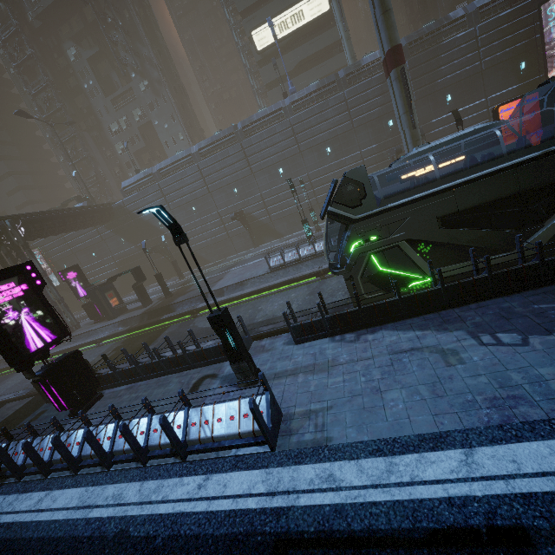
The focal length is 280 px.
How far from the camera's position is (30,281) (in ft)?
34.3

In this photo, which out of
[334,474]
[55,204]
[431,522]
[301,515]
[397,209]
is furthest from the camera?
[55,204]

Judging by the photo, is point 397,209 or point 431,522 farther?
point 397,209

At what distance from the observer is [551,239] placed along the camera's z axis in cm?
842

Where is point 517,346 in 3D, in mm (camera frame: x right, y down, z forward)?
(5211, 1498, 6031)

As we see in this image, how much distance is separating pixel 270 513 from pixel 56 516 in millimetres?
5578

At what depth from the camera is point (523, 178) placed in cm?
792

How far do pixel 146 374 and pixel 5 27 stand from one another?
65.0m

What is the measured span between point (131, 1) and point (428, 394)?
63.7 metres

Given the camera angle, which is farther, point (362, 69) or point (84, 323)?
point (84, 323)

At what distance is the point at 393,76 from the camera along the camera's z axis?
56.0 ft

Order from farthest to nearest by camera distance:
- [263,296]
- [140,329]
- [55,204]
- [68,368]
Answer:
[55,204], [140,329], [263,296], [68,368]

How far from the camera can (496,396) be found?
516 cm

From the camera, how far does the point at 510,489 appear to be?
3850 millimetres

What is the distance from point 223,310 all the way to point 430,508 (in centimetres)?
588

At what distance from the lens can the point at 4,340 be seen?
9211 mm

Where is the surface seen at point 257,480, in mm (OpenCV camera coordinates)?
(-398, 3967, 5414)

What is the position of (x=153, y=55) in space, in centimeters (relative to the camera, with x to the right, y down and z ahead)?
(-1977, -3546, 4441)

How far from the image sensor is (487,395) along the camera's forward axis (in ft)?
17.2

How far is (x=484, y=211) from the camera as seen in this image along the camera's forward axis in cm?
847

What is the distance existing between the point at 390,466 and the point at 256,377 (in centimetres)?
439

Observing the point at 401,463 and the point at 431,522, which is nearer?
the point at 431,522

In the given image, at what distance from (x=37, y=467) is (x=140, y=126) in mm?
52878
